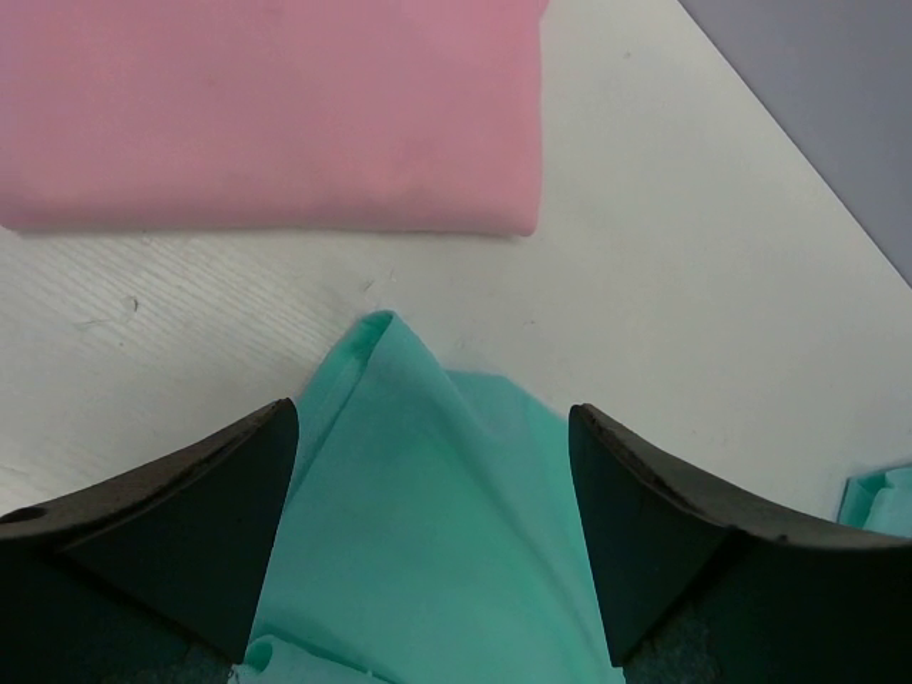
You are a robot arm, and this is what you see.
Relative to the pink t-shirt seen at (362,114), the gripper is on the right.
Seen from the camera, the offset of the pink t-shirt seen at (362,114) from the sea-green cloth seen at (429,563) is 0.024 metres to the left, 0.186 metres up and 0.038 metres back.
